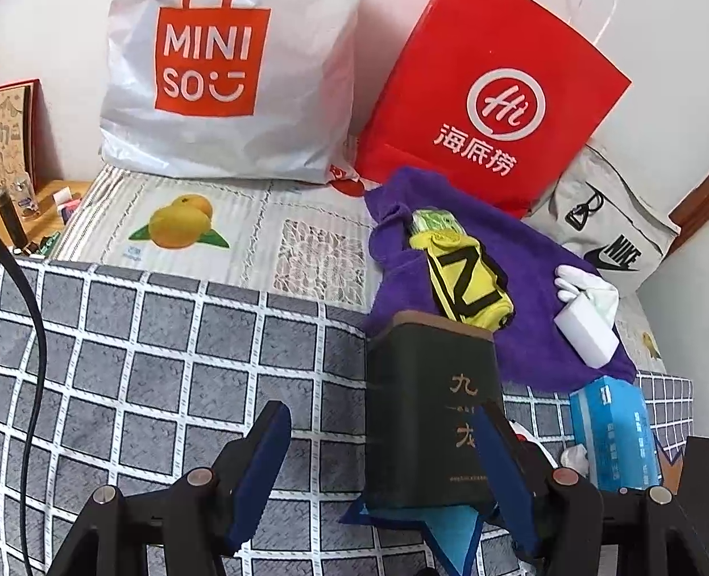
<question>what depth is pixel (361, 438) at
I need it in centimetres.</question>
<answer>~22.0 cm.</answer>
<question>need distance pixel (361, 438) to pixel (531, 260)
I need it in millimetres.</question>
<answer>~341 mm.</answer>
